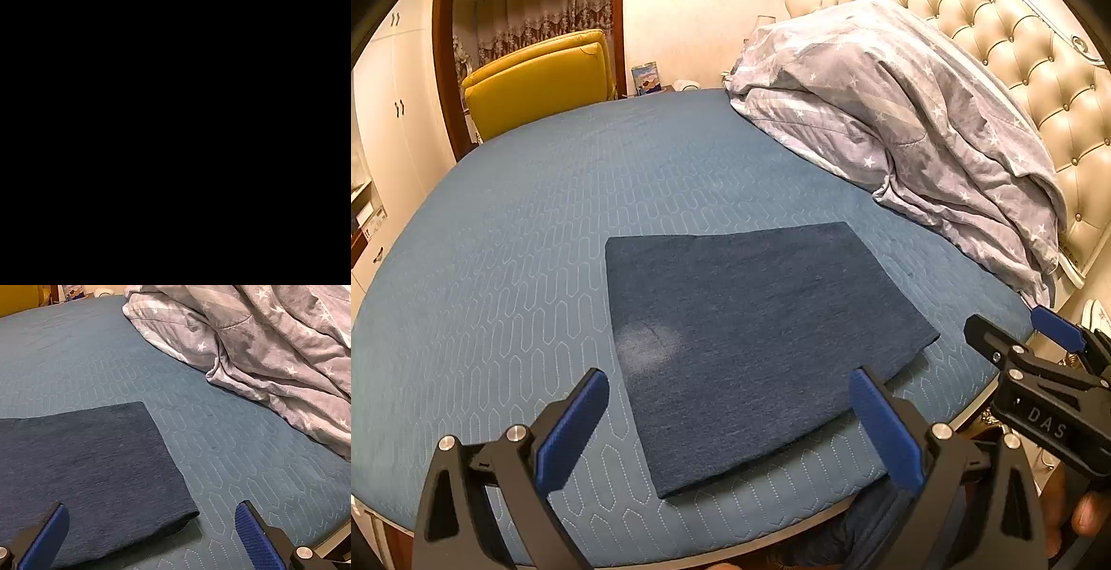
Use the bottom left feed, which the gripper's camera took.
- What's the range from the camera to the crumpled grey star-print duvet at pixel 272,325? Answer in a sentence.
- The photo places the crumpled grey star-print duvet at pixel 272,325 at a depth of 426 mm.
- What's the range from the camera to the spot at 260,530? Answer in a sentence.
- The photo places the spot at 260,530 at a depth of 89 mm.
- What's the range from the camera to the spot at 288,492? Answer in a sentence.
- The photo places the spot at 288,492 at a depth of 329 mm.
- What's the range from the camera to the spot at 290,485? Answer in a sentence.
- The photo places the spot at 290,485 at a depth of 340 mm.
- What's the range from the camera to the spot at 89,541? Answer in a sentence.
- The photo places the spot at 89,541 at a depth of 210 mm.
